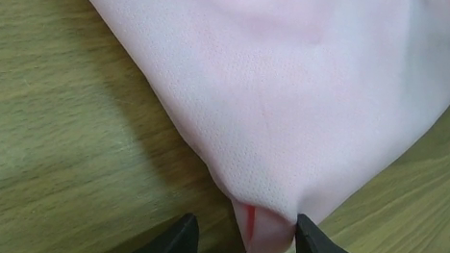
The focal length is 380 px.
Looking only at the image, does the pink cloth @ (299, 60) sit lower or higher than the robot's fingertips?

higher

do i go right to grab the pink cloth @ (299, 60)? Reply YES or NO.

YES

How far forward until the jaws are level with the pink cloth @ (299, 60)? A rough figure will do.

69 mm

